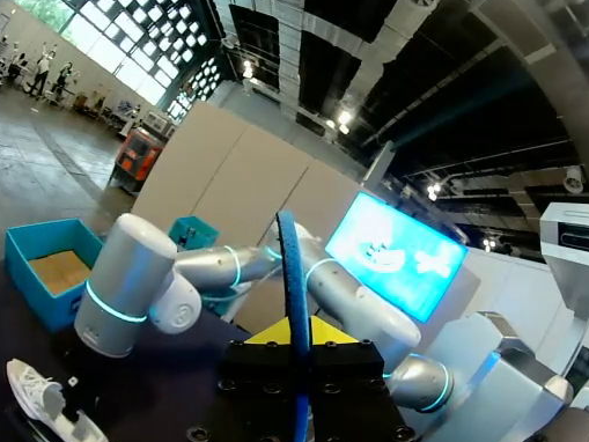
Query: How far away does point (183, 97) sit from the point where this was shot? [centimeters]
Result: 687.8
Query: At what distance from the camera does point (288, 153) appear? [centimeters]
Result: 226.0
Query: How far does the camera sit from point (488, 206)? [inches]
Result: 204.4
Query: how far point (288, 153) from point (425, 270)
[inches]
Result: 62.1
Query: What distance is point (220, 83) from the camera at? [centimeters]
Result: 740.2
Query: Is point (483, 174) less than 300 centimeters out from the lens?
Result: nope
